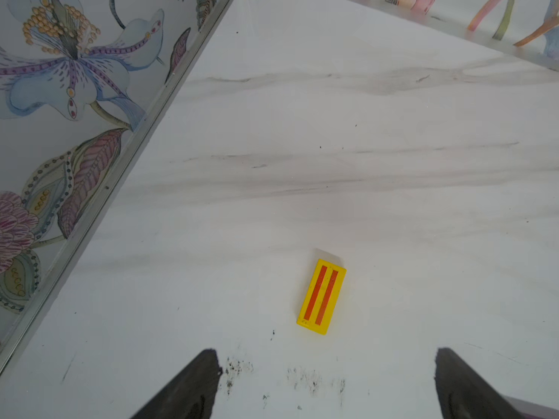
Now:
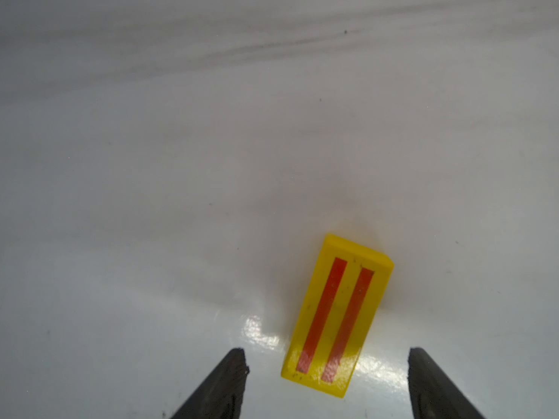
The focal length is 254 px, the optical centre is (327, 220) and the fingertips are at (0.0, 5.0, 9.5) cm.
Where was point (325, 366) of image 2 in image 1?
[317, 316]
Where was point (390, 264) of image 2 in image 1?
[345, 269]
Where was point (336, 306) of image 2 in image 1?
[322, 287]
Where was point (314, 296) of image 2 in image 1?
[312, 282]
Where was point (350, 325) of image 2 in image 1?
[328, 296]
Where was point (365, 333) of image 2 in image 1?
[335, 300]
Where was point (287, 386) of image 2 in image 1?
[299, 330]
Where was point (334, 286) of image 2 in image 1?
[321, 278]
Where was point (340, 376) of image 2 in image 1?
[324, 321]
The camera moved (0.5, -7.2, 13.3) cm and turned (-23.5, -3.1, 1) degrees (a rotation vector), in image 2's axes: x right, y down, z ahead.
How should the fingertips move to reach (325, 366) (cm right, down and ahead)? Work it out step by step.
Match in image 1: (317, 316)
Lens distortion: small
With the camera's turn undone = (317, 316) rotated by (23.5, 3.1, -1) degrees = (332, 208)
Parallax in y = 208 - 366 = -158 px
Pixels from centre = 208 - 220 = -12 px
Depth = (focal length * move down - pixels from centre * move ahead) / parallax = (254 * (-7.2) - (-12) * 13.3) / (-158) = (-1828.8 - (-159.6)) / (-158) = -1669.2 / (-158) = 10.6 cm
Right of the camera: about -0.1 cm
Down from the camera: about 5.7 cm
Offset = (right, down, depth) - fingertips = (-0.1, 5.7, 10.6) - (0.0, 5.0, 9.5) = (-0.1, 0.7, 1.1) cm
Would closing now pinch that exact spot? maybe
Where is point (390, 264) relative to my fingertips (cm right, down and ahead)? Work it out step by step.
Match in image 1: (345, 269)
Lens distortion: small
With the camera's turn undone = (345, 269) rotated by (23.5, 3.1, -1) degrees = (359, 163)
Parallax in y = 163 - 264 = -101 px
Pixels from centre = 163 - 220 = -57 px
Depth = (focal length * move down - pixels from centre * move ahead) / parallax = (254 * (-7.2) - (-57) * 13.3) / (-101) = (-1828.8 - (-758.1)) / (-101) = -1070.7 / (-101) = 10.6 cm
Right of the camera = (x - centre x) * depth / focal length = (390 - 327) * 10.6 / 254 = 2.6 cm
Down from the camera = (y - centre y) * depth / focal length = (264 - 220) * 10.6 / 254 = 1.8 cm
Offset = (right, down, depth) - fingertips = (2.6, 1.8, 10.6) - (0.0, 5.0, 9.5) = (2.6, -3.2, 1.1) cm
Would closing now pinch that exact spot? no
